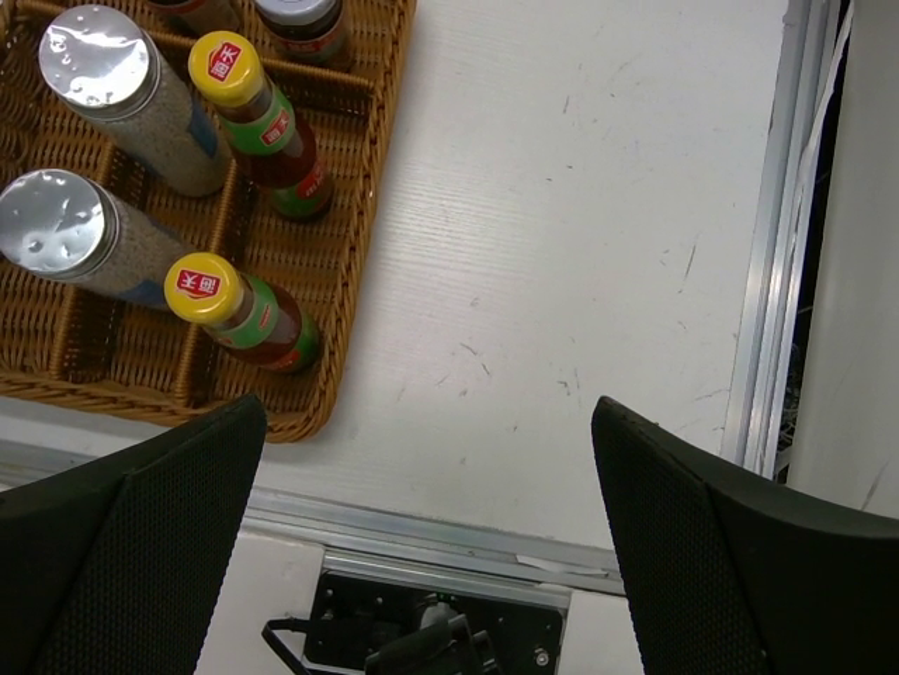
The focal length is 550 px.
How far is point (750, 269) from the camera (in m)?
0.483
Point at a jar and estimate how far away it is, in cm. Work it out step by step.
Pixel: (104, 66)
Opposite edges: (107, 133), (171, 69)
Size in pixels = √((171 − 107)² + (133 − 69)²) = 91 px
Physical size ≈ 5.3 cm
Distance = focal length × physical size / size in pixels = 550 × 5.3 / 91 = 32.0 cm
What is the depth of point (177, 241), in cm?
39.0
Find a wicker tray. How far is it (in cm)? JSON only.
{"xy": [79, 350], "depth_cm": 39.6}
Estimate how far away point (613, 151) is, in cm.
47.8
